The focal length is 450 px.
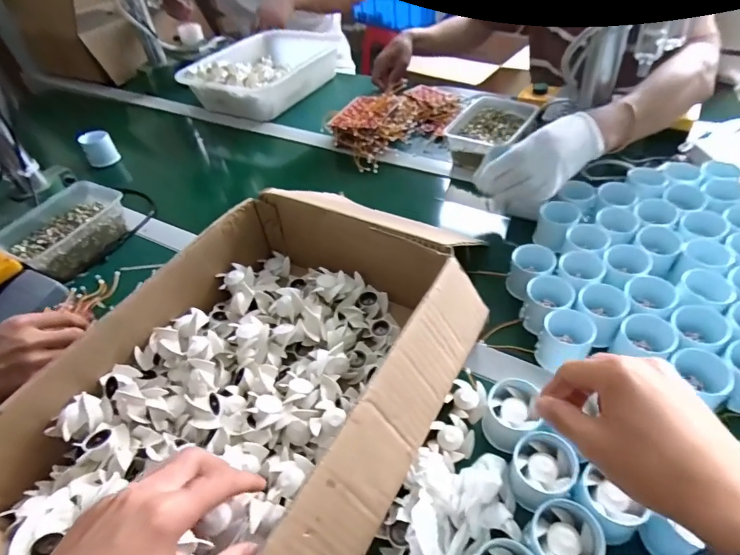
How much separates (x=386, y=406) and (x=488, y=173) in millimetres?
370

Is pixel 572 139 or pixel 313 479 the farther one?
pixel 572 139

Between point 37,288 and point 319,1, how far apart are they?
3.685ft

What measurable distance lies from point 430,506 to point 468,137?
23.51 inches

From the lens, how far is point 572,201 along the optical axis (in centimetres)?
62.2

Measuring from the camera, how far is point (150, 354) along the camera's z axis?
494mm

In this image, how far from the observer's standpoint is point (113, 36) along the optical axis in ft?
4.316

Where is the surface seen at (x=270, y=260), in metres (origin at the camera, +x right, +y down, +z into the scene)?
(-0.137, -0.024, 0.626)

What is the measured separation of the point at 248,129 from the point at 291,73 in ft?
0.532

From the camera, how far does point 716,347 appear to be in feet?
1.432

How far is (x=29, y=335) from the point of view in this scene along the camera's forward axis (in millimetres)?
512

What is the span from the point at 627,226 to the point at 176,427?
0.594 meters

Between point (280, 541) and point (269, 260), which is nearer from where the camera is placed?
point (280, 541)

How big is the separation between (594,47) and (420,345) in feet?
1.699

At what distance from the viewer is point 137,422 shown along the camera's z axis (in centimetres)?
43.4

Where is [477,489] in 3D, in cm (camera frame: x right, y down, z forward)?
(8.9, 17.4, 36.3)

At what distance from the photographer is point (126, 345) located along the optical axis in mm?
477

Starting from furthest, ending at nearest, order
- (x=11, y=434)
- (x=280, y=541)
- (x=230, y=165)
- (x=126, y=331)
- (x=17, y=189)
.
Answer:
(x=230, y=165) → (x=17, y=189) → (x=126, y=331) → (x=11, y=434) → (x=280, y=541)

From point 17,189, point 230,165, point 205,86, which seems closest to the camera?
point 17,189

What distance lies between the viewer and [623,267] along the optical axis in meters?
0.542

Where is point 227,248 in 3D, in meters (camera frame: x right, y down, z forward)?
(-0.177, -0.036, 0.564)

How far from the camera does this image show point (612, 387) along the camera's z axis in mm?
278

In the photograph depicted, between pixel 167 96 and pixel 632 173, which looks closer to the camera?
pixel 632 173
